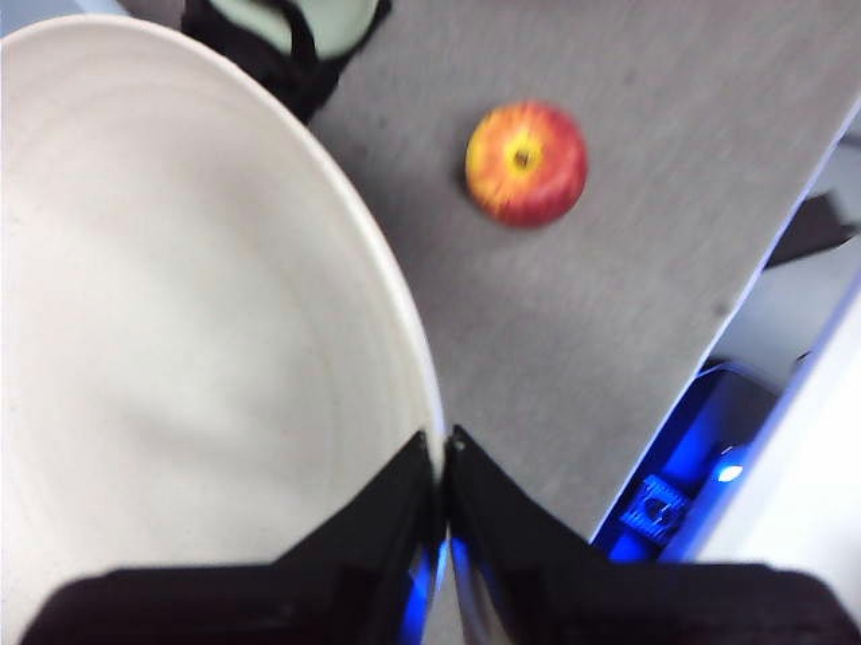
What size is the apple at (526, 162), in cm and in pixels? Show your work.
True size: about 7.5 cm
Edge pixels: (526, 101), (526, 226)
Apparent size = 226 - 101 = 125 px
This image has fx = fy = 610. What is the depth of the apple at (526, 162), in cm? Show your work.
Depth = focal length * true size / apparent size = 610 * 7.5 / 125 = 36.6 cm
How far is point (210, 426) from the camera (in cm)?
18.6
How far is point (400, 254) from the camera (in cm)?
40.6
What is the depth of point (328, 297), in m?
0.154
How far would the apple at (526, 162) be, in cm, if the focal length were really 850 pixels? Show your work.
Depth = focal length * true size / apparent size = 850 * 7.5 / 125 = 51.0 cm
